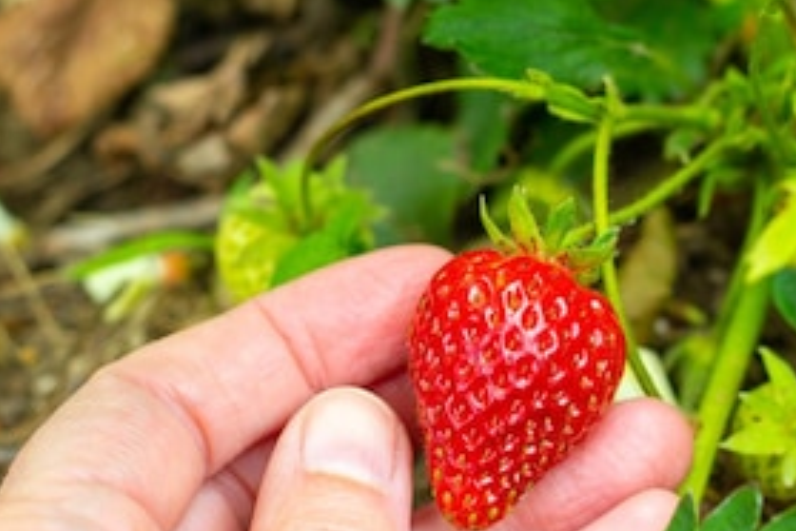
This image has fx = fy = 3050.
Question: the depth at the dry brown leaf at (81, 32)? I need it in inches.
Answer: Roughly 21.1 in from the viewpoint.

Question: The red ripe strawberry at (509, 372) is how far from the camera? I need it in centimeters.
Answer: Roughly 38.0 cm.

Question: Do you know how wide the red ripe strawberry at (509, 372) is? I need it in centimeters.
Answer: I'd say 2.6 cm.

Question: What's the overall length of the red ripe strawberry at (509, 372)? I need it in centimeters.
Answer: Probably 4.0 cm.

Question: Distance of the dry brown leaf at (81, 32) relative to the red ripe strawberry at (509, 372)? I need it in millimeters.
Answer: I'd say 184 mm.

